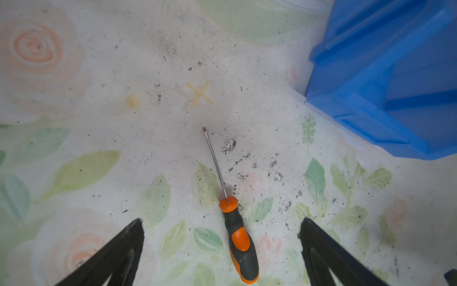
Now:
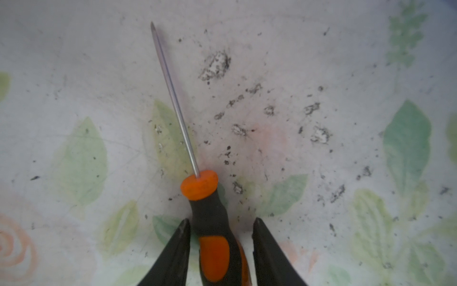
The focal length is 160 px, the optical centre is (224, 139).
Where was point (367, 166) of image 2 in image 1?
[299, 191]
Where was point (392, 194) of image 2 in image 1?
[312, 203]
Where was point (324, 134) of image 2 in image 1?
[279, 176]
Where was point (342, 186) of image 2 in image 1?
[289, 201]
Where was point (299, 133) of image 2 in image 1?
[268, 176]
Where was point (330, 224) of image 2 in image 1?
[286, 223]
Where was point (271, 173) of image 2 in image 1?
[256, 197]
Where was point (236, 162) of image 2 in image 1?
[238, 193]
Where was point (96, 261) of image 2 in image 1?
[156, 263]
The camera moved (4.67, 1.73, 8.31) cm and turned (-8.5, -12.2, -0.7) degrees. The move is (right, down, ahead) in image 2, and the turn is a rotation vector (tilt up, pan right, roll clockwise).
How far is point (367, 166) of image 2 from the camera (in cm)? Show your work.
In image 1: (299, 191)
Lens distortion: small
Without the rotation = (299, 191) rotated by (8.5, 12.2, 0.7) degrees = (341, 172)
Disparity in x = 341 − 367 = -26 px
Pixels from centre = 341 − 224 = 117 px
Depth = (focal length × move right − pixels from centre × move ahead) ÷ disparity = (160 × 4.67 − 117 × 8.31) ÷ (-26) = (747.2 − 972.27) ÷ (-26) = -225.07 ÷ (-26) = 8.7 cm
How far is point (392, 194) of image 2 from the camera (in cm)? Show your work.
In image 1: (312, 203)
Lens distortion: small
Without the rotation = (312, 203) rotated by (8.5, 12.2, 0.7) degrees = (356, 186)
Disparity in x = 356 − 392 = -36 px
Pixels from centre = 356 − 224 = 132 px
Depth = (focal length × move right − pixels from centre × move ahead) ÷ disparity = (160 × 4.67 − 132 × 8.31) ÷ (-36) = (747.2 − 1096.92) ÷ (-36) = -349.72 ÷ (-36) = 9.7 cm
